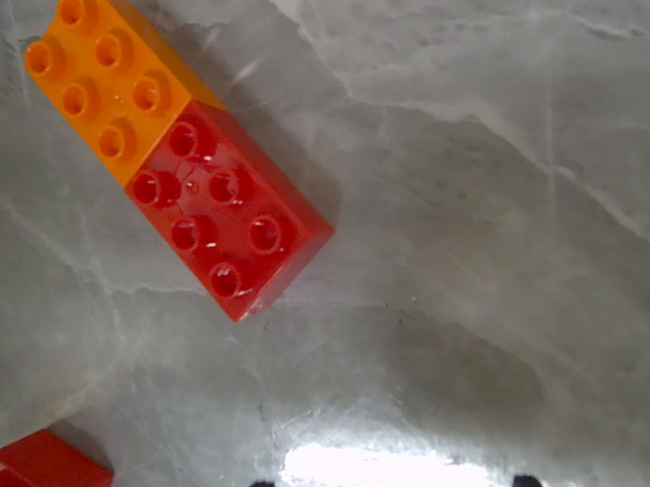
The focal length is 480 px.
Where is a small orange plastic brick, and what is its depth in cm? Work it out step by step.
Position in the image: (108, 71)
Edge pixels: (56, 10), (163, 134)
Span in the image = √((163 - 56)² + (134 - 10)²) = 164 px
Physical span ≈ 4.5 cm
Depth = focal length × physical span / span in the image = 480 × 4.5 / 164 = 13.2 cm
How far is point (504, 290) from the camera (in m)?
0.130
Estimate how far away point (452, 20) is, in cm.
13.0
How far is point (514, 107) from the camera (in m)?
0.127
